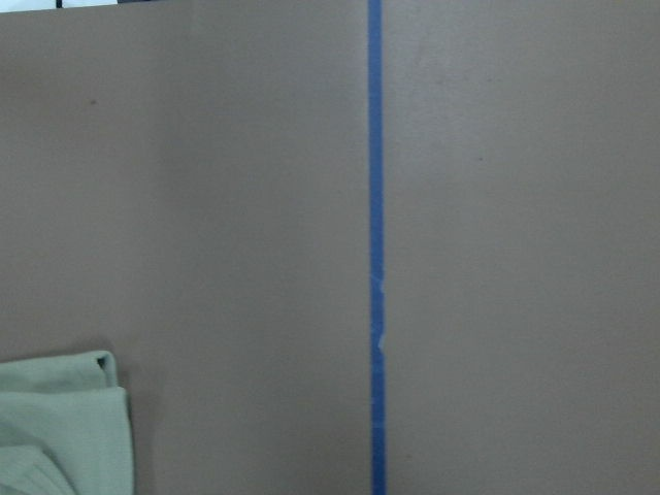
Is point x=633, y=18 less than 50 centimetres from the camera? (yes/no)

Yes

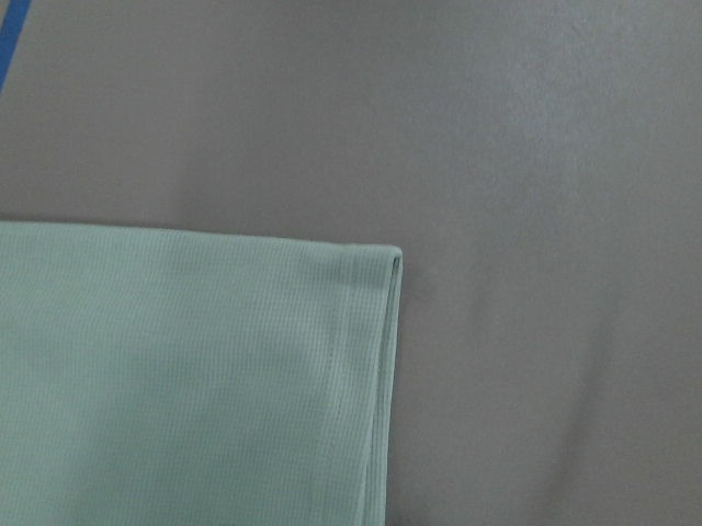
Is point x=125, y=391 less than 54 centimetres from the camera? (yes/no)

Yes

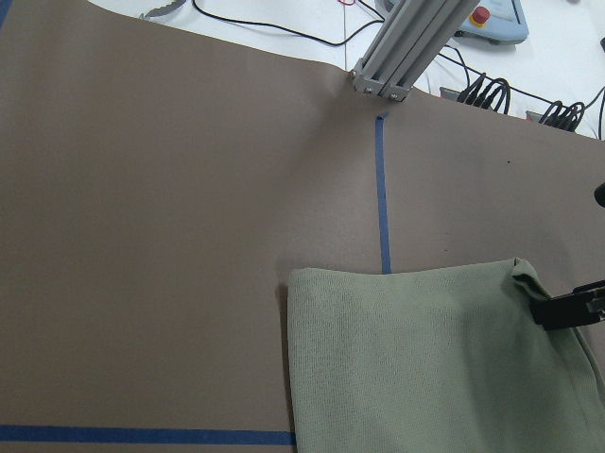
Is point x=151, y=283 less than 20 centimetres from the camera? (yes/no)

No

